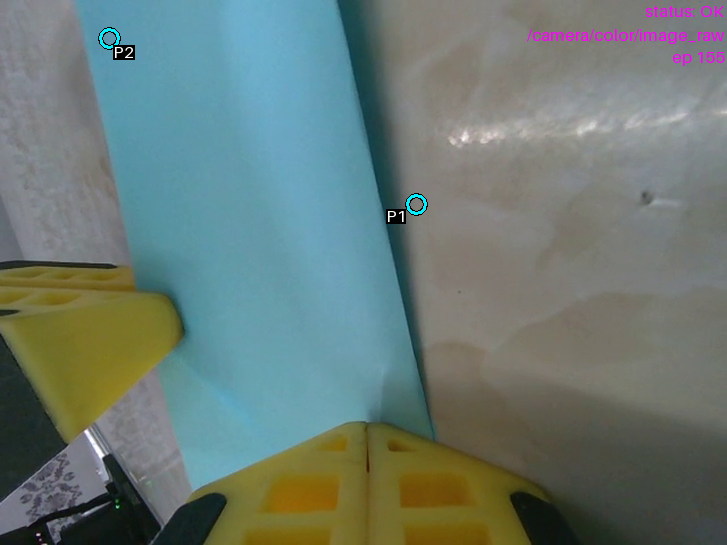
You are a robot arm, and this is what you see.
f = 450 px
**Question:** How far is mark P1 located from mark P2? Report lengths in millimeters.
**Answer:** 97

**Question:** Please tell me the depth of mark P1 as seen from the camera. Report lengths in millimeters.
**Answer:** 66

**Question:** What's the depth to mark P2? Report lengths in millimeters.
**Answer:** 110

